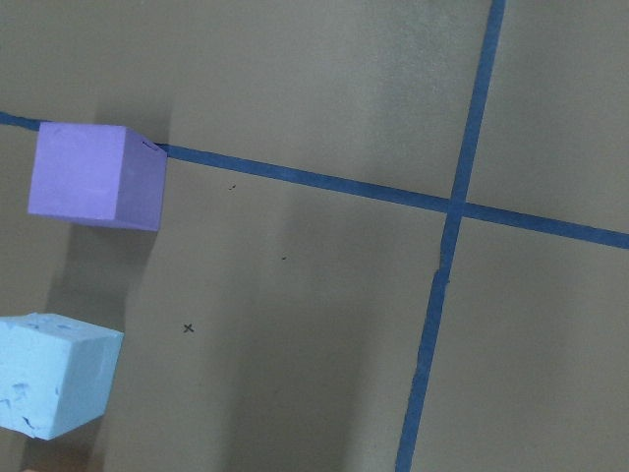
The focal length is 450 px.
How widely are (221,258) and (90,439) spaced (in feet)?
0.52

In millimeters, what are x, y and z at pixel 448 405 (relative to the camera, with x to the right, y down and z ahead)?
(88, 113, 300)

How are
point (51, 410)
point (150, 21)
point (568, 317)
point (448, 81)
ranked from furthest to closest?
point (150, 21), point (448, 81), point (568, 317), point (51, 410)

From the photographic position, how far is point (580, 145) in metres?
0.31

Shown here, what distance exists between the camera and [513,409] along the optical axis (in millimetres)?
295

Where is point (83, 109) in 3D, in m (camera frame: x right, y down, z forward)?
(-0.180, -0.097, 0.351)

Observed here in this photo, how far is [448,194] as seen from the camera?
313 millimetres

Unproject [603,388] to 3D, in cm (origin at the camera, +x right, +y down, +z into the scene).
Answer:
(18.5, 9.9, 29.0)

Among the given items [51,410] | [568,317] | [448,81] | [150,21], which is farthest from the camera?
[150,21]

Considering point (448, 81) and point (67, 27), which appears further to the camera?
point (67, 27)

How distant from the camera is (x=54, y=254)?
342 mm

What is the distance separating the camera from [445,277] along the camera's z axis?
308mm

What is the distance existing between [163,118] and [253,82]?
0.240ft

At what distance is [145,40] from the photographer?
351 millimetres

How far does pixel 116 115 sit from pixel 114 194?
101 millimetres

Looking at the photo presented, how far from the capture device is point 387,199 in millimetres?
318

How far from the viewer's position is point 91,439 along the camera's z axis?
12.77 inches

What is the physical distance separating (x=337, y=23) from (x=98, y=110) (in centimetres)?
19.3

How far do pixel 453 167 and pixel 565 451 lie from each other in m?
0.20

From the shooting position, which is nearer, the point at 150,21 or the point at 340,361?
the point at 340,361

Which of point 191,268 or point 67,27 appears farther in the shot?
point 67,27

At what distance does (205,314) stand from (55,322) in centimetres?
10.2

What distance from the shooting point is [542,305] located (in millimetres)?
299
